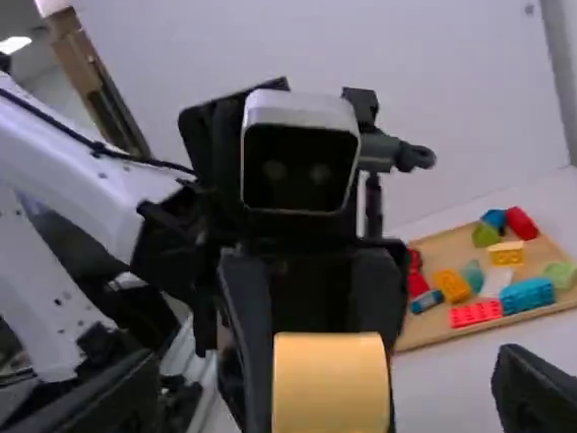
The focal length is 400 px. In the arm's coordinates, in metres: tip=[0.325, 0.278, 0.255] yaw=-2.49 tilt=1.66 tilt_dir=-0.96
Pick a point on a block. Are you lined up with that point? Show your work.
Block: at (332, 386)
Going straight down, the gripper lands at: (349, 410)
Offset right in the image ≈ -0.003 m
Offset up in the image ≈ 0.006 m
Image right, in the arm's axes = (cos(yaw), sin(yaw)) = (cos(-2.49), sin(-2.49)) = (-0.795, -0.606)
Image up, in the arm's axes = (-sin(yaw), cos(yaw)) = (0.606, -0.795)
Move = offset right × image right + offset up × image up = -0.003 × (-0.795, -0.606) + 0.006 × (0.606, -0.795) = (0.006, -0.003) m
Goal = tip + move = (0.325, 0.278) + (0.006, -0.003) = (0.331, 0.275) m
Distance to move = √(0.006² + (-0.003)²) = 0.007 m
Lined up (within 0.02 m)? 0.007 < 0.02, so yes
